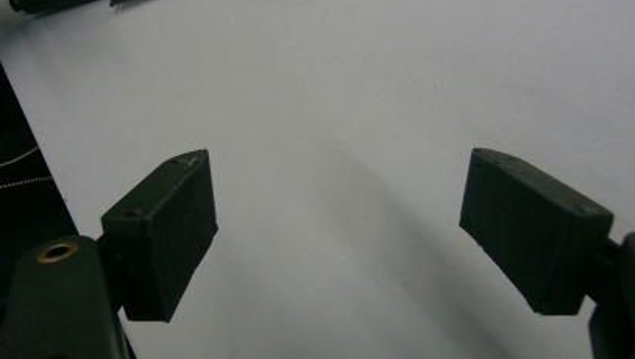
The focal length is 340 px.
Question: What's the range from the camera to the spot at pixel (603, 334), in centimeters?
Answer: 6.5 cm.

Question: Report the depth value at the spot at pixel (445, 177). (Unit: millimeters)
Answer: 141 mm.

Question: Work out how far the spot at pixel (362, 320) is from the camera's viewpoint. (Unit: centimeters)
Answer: 12.6 cm.

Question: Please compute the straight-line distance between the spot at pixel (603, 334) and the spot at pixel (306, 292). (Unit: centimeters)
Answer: 9.5 cm.

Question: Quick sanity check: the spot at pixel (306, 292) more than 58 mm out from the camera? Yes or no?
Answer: Yes.

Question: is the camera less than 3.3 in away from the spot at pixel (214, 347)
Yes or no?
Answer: No.

